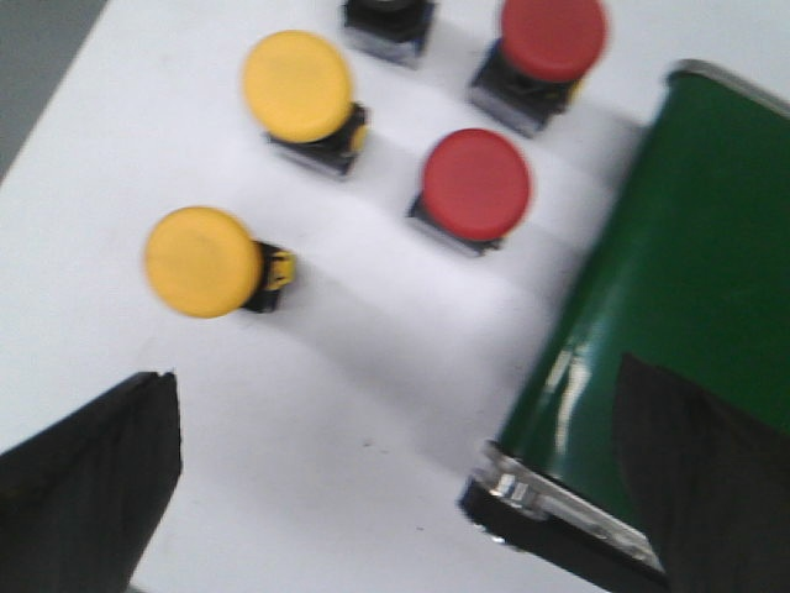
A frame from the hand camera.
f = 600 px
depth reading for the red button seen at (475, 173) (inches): 8
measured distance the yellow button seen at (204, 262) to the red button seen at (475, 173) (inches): 4
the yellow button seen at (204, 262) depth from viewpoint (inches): 8
